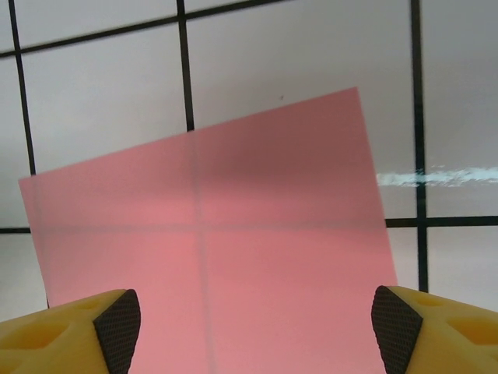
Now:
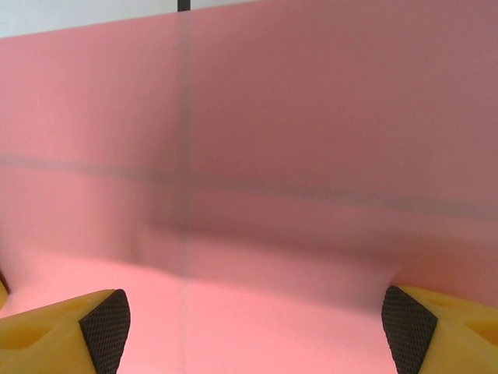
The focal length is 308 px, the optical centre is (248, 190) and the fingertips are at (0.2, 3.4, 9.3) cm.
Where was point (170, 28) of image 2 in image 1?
[183, 142]
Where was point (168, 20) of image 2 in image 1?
[181, 138]
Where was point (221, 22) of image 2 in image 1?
[213, 135]
